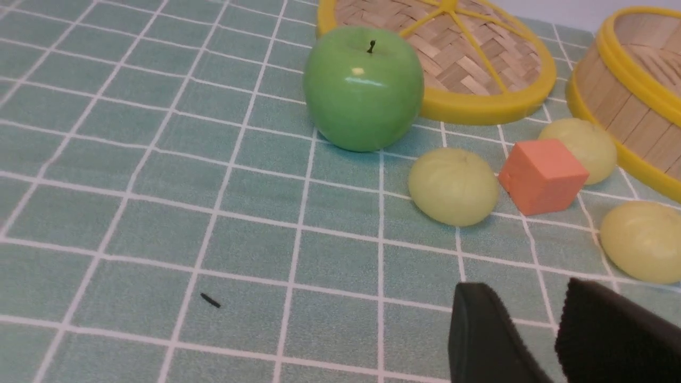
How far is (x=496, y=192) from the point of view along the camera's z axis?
28.9cm

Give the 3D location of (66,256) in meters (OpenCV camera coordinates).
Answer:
(-0.134, 0.028, 0.234)

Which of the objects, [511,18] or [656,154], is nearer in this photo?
[656,154]

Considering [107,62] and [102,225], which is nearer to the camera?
[102,225]

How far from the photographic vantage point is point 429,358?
235 millimetres

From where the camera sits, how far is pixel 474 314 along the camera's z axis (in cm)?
10.0

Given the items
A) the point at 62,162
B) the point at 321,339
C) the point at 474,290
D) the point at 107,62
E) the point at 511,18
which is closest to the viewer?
the point at 474,290

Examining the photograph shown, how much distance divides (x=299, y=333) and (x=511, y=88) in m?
0.276

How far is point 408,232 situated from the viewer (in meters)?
0.289

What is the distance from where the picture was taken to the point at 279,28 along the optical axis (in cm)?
42.3

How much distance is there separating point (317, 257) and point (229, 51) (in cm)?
20.6

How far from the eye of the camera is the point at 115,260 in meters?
0.237

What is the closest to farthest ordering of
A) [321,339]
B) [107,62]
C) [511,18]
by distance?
[321,339] < [107,62] < [511,18]

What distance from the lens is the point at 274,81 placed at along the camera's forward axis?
36.8 cm

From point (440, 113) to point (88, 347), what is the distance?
0.914ft

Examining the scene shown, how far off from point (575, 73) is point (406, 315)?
31.4cm

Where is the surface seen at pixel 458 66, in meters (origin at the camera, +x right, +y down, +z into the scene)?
(0.094, -0.107, 0.392)

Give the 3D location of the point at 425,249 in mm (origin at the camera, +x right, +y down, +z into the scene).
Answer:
(48, 31, 283)

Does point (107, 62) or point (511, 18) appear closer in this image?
point (107, 62)

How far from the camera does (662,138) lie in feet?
1.155

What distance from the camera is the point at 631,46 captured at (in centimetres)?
47.3

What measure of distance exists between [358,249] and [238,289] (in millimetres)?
71

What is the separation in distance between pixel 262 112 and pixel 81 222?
0.139m
